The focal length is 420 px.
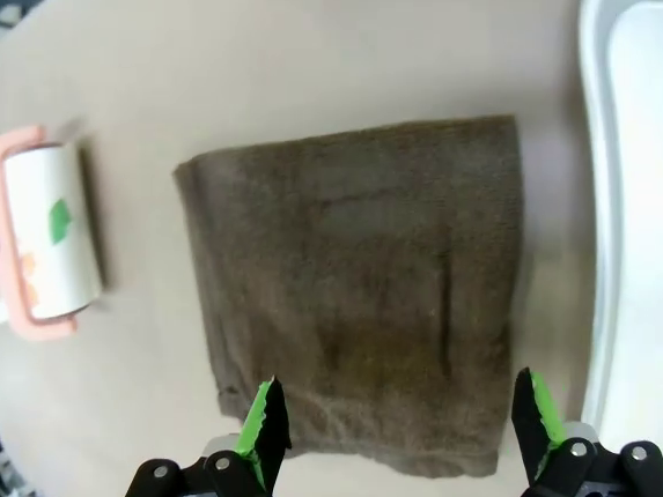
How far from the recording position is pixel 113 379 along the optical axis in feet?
0.929

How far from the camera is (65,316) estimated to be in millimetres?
225

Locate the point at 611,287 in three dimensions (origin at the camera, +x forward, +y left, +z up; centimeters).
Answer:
(13.0, -10.2, -1.3)

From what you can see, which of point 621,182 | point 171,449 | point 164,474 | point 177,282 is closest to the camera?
point 164,474

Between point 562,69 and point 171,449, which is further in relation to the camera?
point 171,449

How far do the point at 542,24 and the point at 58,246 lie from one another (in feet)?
0.894

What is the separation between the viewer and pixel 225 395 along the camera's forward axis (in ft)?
0.743

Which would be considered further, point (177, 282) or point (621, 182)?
point (177, 282)

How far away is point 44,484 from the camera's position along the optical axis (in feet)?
1.445

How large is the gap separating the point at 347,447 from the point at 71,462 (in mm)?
369

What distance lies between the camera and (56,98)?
0.252 m

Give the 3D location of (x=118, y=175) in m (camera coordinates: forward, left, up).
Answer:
(0.238, 0.132, 0.047)

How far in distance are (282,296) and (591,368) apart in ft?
0.457

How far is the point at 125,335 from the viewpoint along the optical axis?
0.265 meters

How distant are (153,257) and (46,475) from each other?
1.480 ft

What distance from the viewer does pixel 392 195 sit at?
170 millimetres

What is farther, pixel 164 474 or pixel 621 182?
pixel 621 182

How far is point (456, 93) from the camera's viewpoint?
0.517 ft

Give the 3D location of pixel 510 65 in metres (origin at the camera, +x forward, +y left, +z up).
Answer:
(0.147, -0.071, 0.073)

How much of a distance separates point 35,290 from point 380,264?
20.2 centimetres

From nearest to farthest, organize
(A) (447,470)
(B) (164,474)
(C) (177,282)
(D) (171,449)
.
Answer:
(B) (164,474)
(A) (447,470)
(C) (177,282)
(D) (171,449)

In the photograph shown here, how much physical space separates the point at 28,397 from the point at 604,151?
1.783 ft

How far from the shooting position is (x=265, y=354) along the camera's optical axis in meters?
0.208
